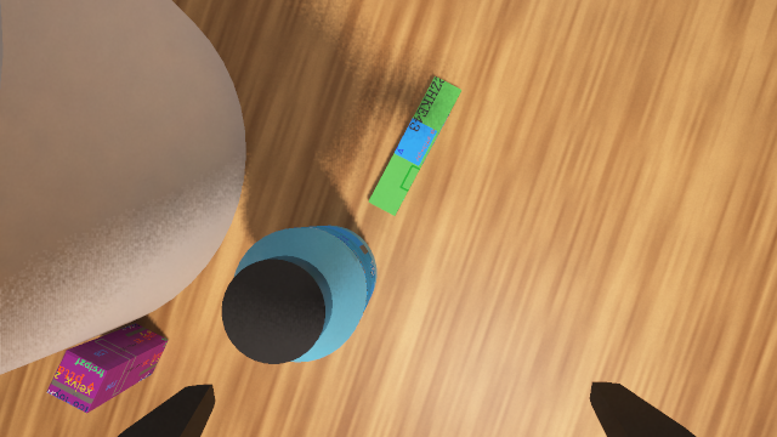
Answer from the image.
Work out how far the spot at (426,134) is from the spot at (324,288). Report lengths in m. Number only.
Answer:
0.11
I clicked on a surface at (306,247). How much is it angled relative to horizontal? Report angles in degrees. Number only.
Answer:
62
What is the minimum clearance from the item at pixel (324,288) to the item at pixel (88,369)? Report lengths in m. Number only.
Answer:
0.06
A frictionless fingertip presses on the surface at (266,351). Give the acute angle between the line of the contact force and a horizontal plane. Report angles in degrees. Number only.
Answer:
90
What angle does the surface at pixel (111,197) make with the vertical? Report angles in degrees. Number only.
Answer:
0
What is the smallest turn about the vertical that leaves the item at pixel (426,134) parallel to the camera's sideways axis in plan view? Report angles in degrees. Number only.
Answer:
62
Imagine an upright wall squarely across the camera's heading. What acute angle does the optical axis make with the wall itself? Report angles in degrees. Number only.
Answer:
2
